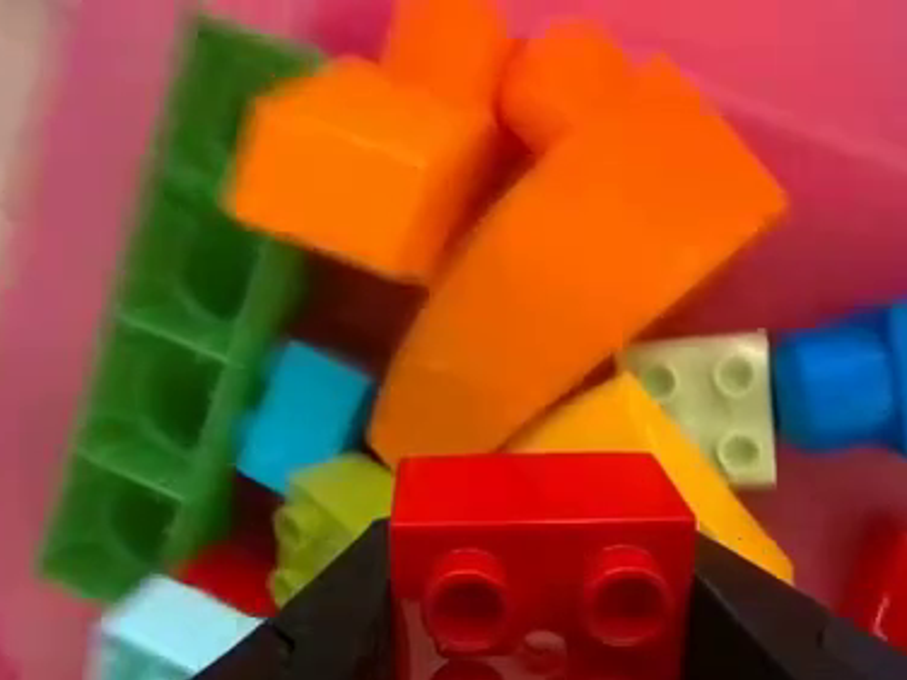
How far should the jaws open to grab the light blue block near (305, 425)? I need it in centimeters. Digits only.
2.2
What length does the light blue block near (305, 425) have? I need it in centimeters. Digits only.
3.1
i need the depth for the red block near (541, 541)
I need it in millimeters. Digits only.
84
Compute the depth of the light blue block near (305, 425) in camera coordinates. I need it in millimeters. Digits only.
168
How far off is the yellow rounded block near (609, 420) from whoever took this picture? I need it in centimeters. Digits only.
15.6
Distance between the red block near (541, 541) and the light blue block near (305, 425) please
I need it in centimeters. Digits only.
9.5
